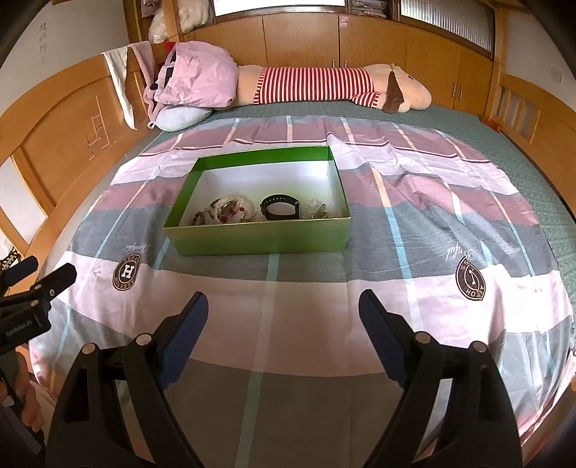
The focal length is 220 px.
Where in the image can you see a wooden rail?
(533, 119)

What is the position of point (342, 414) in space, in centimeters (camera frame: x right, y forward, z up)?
(6.6, 18.5, -20.5)

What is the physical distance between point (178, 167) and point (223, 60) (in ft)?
1.907

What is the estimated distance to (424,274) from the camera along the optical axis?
29.0cm

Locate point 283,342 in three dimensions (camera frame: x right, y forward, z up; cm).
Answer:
(-0.2, 25.2, -13.4)

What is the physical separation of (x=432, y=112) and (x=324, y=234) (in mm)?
1048

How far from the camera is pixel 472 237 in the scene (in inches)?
11.74

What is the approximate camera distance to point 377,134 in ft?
1.954

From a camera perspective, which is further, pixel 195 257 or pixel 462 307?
pixel 195 257

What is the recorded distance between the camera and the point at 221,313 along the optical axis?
11.11 inches

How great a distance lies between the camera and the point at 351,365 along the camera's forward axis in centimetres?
22.4

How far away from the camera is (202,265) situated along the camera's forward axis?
33.7 cm

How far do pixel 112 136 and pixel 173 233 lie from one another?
0.631 m

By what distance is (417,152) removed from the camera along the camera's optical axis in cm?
52.7

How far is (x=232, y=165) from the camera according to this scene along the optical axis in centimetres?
44.2

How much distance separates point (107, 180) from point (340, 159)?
74.4cm

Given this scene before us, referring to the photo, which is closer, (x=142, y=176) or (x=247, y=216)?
(x=247, y=216)

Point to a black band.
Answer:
(280,208)

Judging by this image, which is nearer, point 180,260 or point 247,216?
point 180,260
